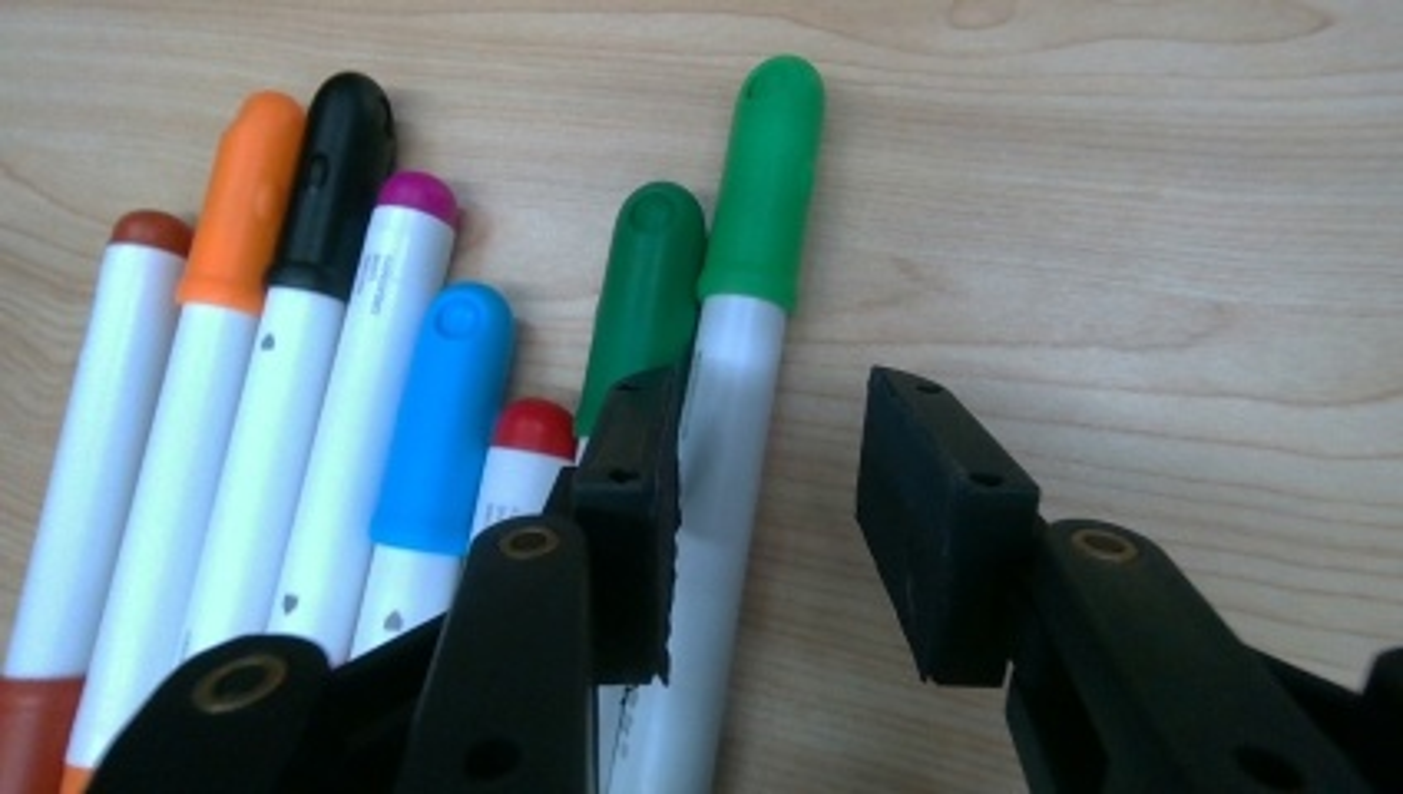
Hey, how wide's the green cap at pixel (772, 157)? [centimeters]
1.5 cm.

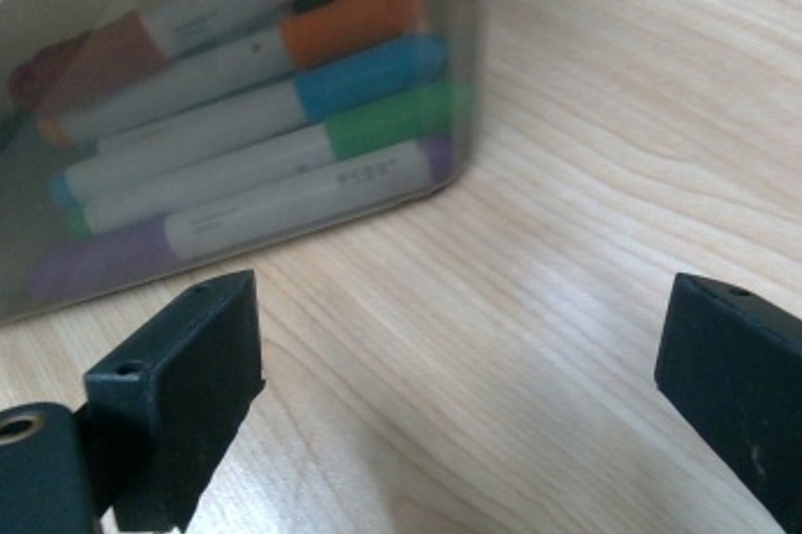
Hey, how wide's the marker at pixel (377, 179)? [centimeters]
1.6 cm.

